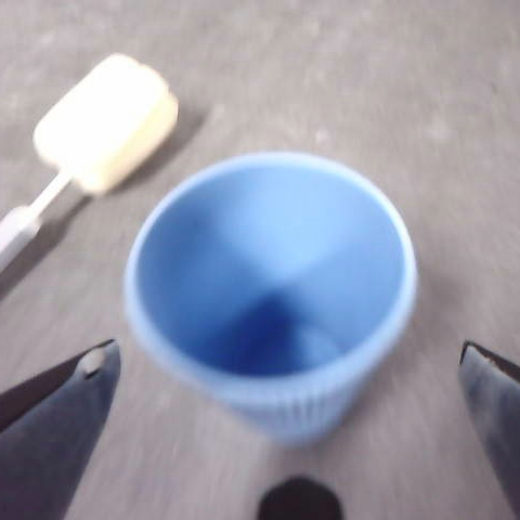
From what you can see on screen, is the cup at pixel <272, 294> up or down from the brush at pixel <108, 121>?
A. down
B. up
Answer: A. down
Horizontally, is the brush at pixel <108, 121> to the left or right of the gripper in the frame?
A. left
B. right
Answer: A. left
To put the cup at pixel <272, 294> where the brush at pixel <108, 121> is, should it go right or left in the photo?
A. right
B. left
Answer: B. left
